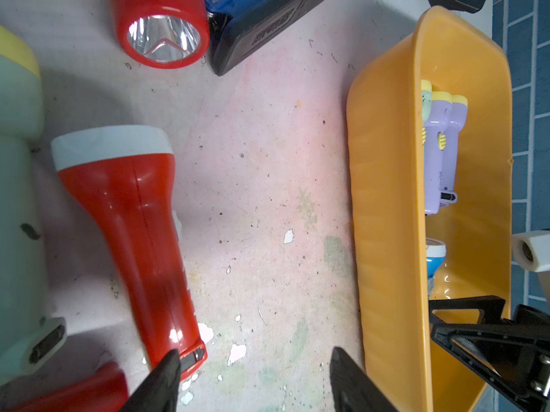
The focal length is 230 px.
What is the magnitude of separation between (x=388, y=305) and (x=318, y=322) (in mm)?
63

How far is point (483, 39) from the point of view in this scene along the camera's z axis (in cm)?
24.2

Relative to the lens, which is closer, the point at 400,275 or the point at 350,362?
the point at 350,362

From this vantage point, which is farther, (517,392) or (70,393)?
(517,392)

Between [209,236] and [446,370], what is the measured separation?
0.331 meters

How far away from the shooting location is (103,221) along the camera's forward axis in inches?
3.63

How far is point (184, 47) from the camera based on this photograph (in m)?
0.125

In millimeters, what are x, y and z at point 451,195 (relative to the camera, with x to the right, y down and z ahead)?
(199, -10, 284)

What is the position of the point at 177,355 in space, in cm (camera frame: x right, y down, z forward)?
(-3.8, 5.5, 8.4)

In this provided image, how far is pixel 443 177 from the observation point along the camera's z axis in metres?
0.279

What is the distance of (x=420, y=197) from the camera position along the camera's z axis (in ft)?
0.577

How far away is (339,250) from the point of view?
23.6 centimetres

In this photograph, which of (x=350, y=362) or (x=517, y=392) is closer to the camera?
(x=350, y=362)

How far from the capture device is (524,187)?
533 millimetres

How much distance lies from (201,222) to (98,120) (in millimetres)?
78

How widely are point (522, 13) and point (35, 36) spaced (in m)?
0.795

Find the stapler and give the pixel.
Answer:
(264, 30)

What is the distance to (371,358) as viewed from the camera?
235 millimetres
